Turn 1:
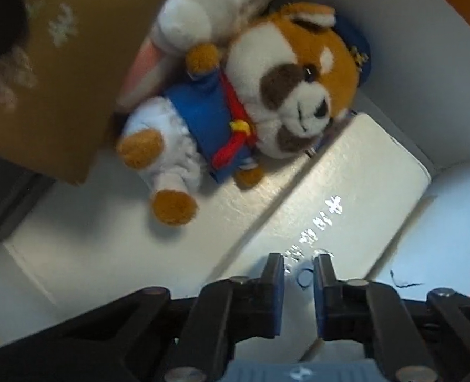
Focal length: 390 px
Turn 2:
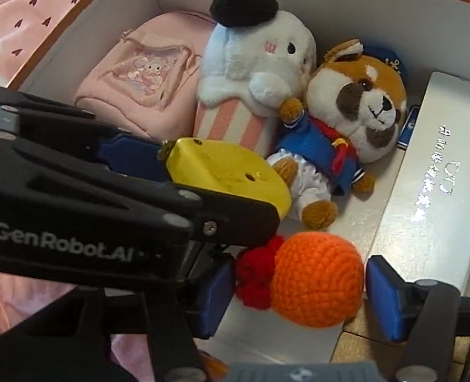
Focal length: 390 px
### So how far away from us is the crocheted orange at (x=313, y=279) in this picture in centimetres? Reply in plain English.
The estimated depth of the crocheted orange at (x=313, y=279) from the camera is 12.7 cm.

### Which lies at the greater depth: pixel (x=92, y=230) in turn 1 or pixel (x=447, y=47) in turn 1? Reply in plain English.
Between pixel (x=92, y=230) in turn 1 and pixel (x=447, y=47) in turn 1, the one lying at greater depth is pixel (x=92, y=230) in turn 1.

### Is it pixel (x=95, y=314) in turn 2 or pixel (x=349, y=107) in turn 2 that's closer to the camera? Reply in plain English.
Between pixel (x=95, y=314) in turn 2 and pixel (x=349, y=107) in turn 2, the one that comes first in depth is pixel (x=95, y=314) in turn 2.

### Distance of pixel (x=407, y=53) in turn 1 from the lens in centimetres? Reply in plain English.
From the lens, pixel (x=407, y=53) in turn 1 is about 17.3 cm away.

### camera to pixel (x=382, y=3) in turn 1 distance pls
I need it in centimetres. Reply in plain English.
The depth of pixel (x=382, y=3) in turn 1 is 16.1 cm.

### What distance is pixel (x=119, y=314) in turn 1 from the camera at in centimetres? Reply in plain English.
Relative to the camera, pixel (x=119, y=314) in turn 1 sits at a depth of 8.3 cm.

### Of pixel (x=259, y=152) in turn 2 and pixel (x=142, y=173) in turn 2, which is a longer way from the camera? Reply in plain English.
Checking pixel (x=259, y=152) in turn 2 against pixel (x=142, y=173) in turn 2, the farther from the camera turns out to be pixel (x=259, y=152) in turn 2.

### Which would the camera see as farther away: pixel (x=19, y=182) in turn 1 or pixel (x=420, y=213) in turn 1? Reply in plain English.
When pixel (x=19, y=182) in turn 1 and pixel (x=420, y=213) in turn 1 are compared by camera distance, the farther is pixel (x=420, y=213) in turn 1.

